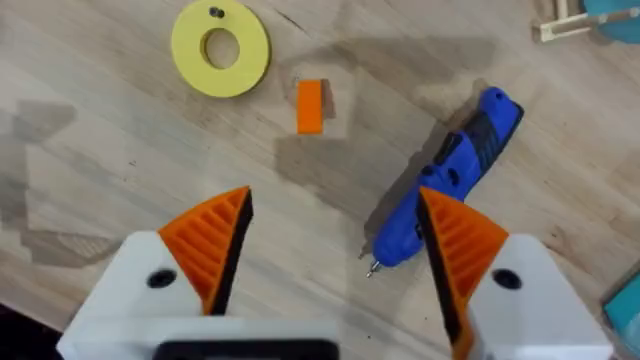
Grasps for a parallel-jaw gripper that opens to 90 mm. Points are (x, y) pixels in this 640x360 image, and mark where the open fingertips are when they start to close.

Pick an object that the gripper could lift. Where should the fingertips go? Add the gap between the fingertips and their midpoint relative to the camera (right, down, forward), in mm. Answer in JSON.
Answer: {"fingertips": [[285, 105], [333, 104]], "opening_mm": 41, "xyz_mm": [-13, -59, 310]}

